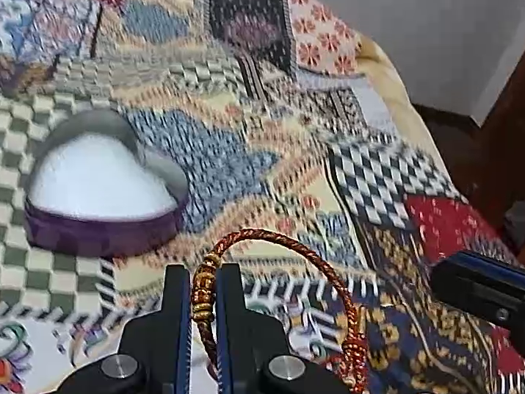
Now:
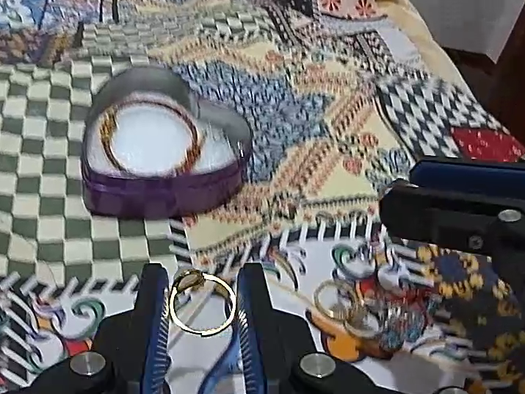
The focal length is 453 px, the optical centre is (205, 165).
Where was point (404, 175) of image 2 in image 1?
[340, 240]
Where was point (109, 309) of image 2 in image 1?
[30, 335]
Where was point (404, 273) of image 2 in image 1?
[317, 336]
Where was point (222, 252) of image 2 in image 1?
[143, 296]
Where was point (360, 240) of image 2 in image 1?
[278, 300]
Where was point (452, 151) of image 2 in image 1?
[401, 219]
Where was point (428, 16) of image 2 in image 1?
[409, 77]
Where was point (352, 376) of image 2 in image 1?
on the gripper
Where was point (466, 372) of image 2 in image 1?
out of view
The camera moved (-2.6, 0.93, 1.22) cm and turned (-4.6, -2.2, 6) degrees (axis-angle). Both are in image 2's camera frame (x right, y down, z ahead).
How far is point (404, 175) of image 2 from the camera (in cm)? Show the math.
Same point in image 1: (340, 240)
Lens distortion: too large to triangulate
Estimated depth ≈ 28.0 cm
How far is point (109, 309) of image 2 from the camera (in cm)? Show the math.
Same point in image 1: (30, 335)
Lens distortion: too large to triangulate
Estimated depth ≈ 19.5 cm
